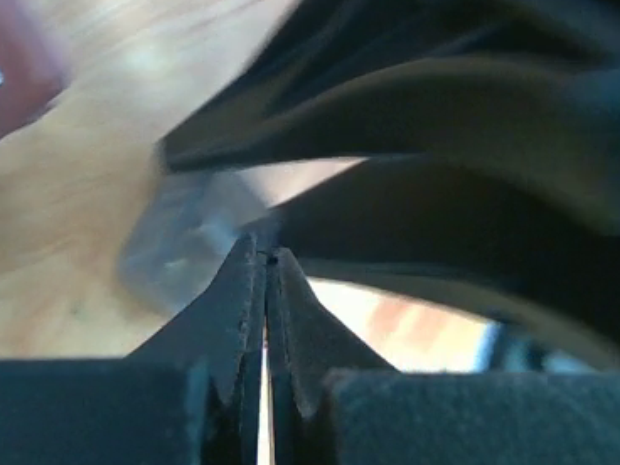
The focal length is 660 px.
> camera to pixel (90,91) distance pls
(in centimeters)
15.7
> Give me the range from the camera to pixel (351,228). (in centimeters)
16.3
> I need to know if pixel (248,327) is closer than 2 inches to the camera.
No.
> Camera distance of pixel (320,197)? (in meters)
0.178
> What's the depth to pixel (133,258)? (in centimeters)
16.1
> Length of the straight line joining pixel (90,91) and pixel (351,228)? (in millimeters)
73
